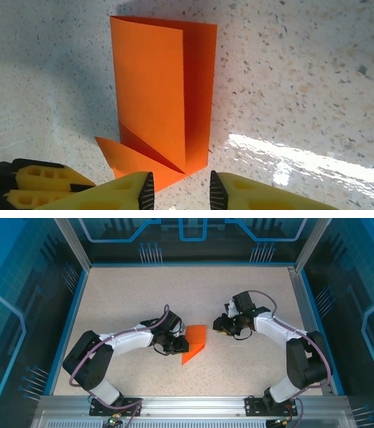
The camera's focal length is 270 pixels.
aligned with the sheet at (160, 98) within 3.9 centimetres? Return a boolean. True
